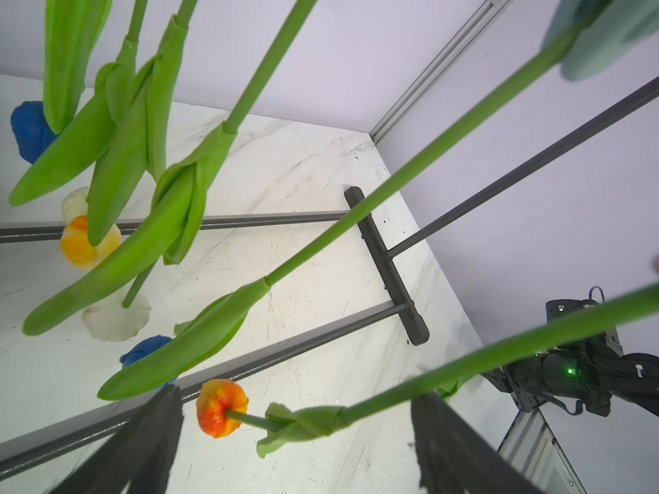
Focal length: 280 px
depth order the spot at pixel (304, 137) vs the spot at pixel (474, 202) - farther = the spot at pixel (304, 137)
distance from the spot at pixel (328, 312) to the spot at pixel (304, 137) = 37.2 centimetres
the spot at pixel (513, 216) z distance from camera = 64.8 centimetres
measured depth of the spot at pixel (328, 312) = 44.3 centimetres
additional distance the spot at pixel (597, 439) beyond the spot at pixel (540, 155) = 24.4 centimetres
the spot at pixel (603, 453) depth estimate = 61.3 centimetres
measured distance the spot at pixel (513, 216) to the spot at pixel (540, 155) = 31.0 centimetres
